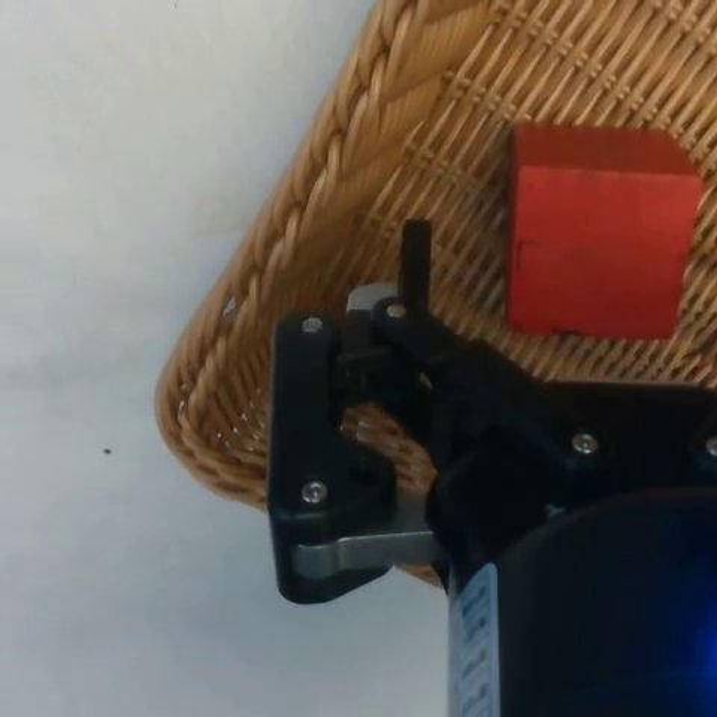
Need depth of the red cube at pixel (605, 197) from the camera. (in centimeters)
It's about 23.9 cm away.
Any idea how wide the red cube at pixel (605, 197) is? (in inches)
roughly 1.9 in
